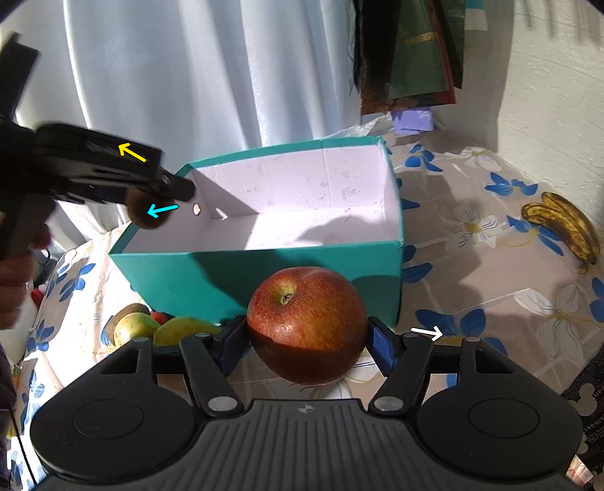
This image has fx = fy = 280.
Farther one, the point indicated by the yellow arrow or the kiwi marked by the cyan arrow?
kiwi marked by the cyan arrow
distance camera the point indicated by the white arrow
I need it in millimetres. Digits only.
238
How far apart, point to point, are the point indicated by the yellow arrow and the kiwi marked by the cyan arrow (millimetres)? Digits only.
72
